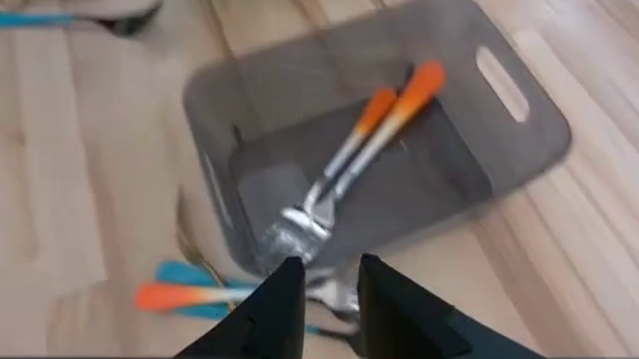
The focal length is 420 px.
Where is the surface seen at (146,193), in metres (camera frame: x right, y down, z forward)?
(-0.131, 0.011, 0.306)

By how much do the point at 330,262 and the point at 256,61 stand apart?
0.14 meters

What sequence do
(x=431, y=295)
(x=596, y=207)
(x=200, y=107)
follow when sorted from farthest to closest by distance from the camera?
1. (x=596, y=207)
2. (x=200, y=107)
3. (x=431, y=295)

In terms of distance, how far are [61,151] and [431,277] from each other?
29.7 centimetres

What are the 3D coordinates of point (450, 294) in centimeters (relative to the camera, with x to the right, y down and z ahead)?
(8.6, 7.7, 27.8)

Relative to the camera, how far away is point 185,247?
0.29 metres

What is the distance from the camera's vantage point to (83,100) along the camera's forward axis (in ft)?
1.12

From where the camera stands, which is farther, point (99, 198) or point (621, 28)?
point (621, 28)

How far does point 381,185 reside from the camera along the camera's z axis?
12.19 inches

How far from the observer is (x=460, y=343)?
0.06m

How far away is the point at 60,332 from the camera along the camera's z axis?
26.1cm

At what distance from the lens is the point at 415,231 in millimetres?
296

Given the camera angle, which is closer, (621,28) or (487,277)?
(487,277)

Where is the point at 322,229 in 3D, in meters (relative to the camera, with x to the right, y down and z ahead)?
(0.002, 0.035, 0.289)

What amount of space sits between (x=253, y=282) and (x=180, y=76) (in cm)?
19.1

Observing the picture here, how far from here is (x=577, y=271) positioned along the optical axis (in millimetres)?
286

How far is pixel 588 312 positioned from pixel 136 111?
36.1 cm

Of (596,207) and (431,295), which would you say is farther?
(596,207)

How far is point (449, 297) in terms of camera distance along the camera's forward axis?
0.28 metres

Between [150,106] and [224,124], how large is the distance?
0.280 feet

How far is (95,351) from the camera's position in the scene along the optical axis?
257 millimetres

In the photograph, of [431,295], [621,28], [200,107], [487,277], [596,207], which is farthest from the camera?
[621,28]

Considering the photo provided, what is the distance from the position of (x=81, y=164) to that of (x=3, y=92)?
0.11 m
